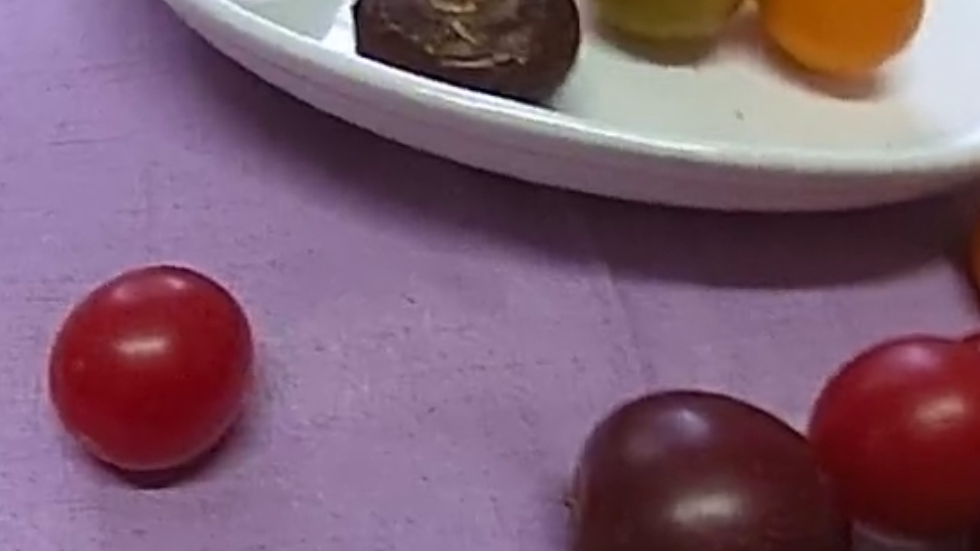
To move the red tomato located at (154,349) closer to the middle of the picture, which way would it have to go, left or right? right
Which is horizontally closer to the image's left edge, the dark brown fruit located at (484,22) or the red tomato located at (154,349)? the red tomato
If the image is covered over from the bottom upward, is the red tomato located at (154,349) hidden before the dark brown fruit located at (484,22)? yes
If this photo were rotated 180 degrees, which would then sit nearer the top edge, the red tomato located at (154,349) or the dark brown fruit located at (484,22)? the red tomato
